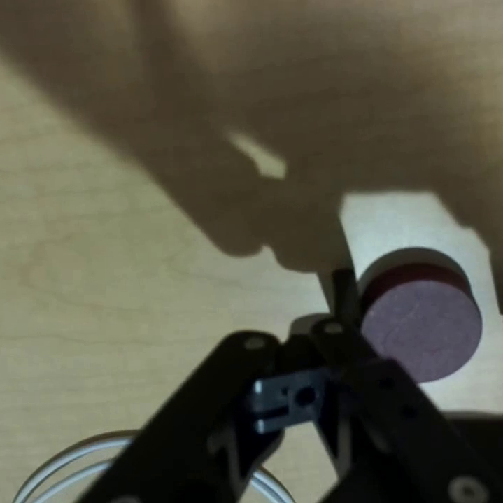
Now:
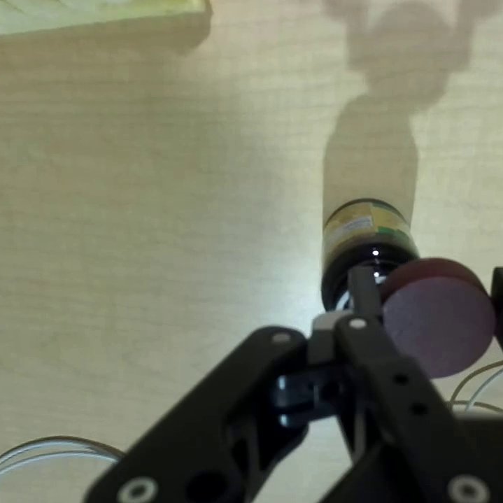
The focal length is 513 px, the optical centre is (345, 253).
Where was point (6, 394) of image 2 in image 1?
out of view
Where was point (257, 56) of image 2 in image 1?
out of view
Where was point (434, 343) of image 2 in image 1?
moved
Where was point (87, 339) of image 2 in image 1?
[92, 242]
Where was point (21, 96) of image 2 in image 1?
out of view
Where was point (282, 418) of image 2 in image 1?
on the gripper
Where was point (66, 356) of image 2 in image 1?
[66, 284]
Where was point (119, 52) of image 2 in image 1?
out of view
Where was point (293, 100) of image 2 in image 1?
out of view
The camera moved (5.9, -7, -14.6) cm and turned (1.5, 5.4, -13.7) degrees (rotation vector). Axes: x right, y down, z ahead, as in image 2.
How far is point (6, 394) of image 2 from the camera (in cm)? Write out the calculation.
In image 1: out of view, so can't triangulate
Depth by eye ≈ 31.3 cm
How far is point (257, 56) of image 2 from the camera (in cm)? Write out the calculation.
In image 1: out of view, so can't triangulate
Depth by eye ≈ 24.2 cm
